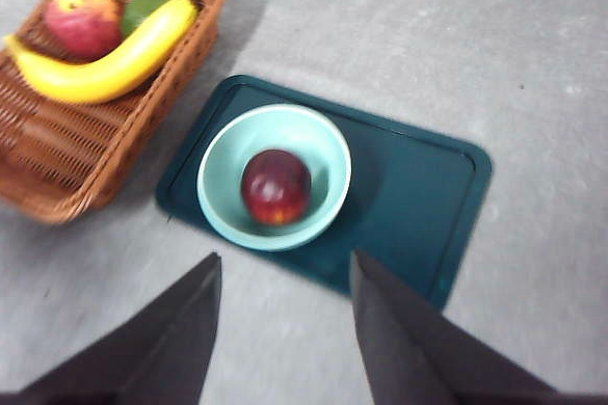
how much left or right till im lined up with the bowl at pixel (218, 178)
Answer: 54 mm left.
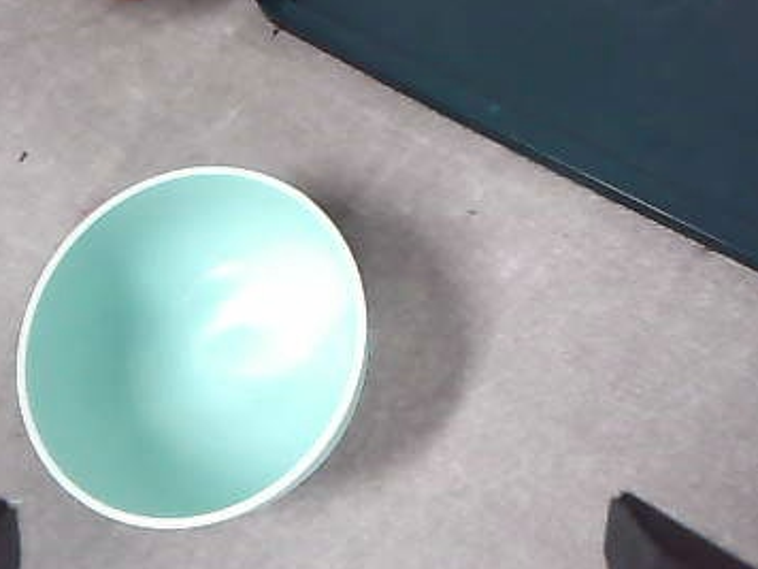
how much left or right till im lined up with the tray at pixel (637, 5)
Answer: 120 mm right.
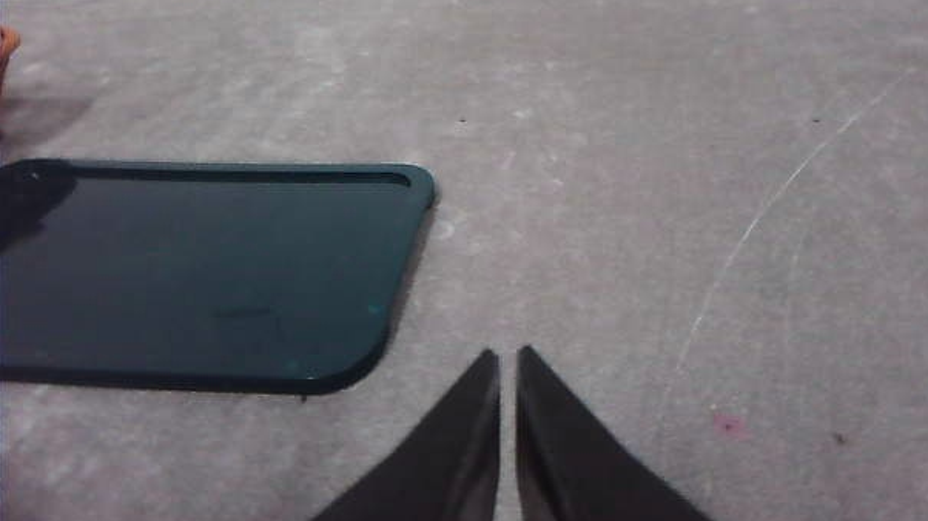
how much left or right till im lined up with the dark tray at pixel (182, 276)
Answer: 153 mm left.
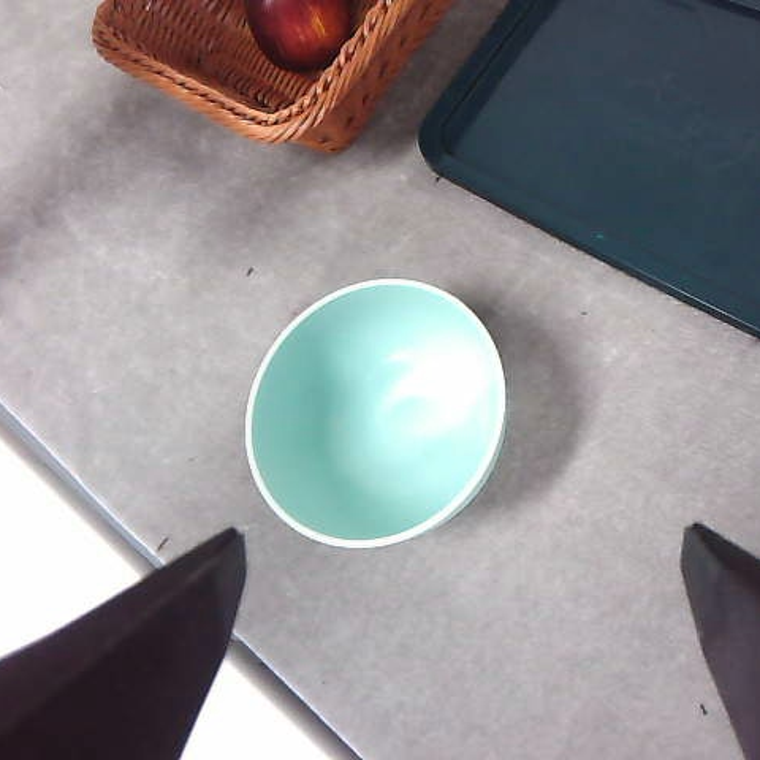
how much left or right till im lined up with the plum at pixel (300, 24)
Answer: 93 mm left.
